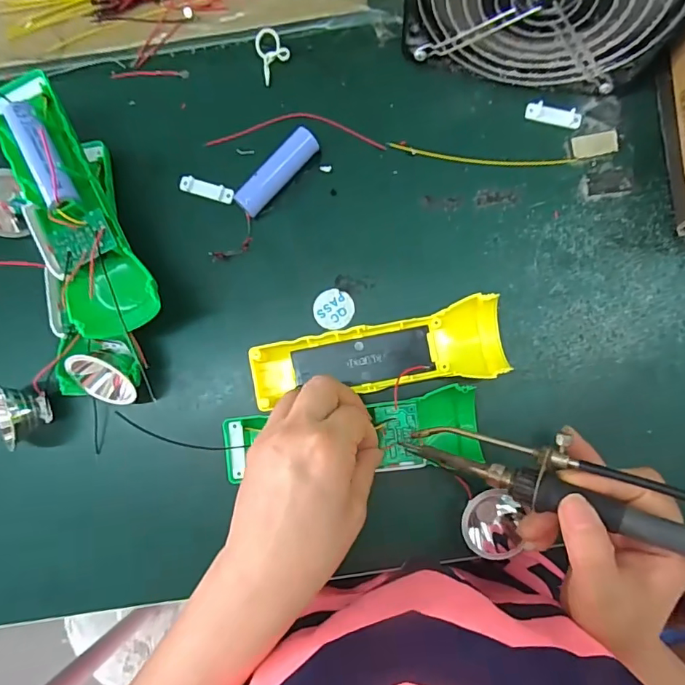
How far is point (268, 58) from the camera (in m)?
0.338
